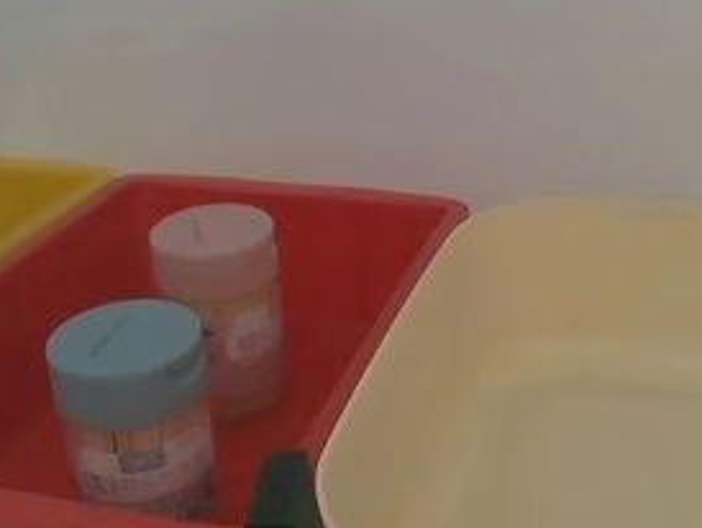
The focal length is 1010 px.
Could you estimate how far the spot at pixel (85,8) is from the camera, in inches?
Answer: About 22.1 inches
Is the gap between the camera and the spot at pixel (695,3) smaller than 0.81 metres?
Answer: Yes
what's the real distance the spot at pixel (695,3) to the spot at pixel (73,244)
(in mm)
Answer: About 303 millimetres
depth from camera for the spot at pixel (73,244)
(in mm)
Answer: About 465 millimetres
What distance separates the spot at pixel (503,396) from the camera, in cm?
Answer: About 43.3 centimetres
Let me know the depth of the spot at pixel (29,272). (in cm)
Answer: About 43.6 centimetres
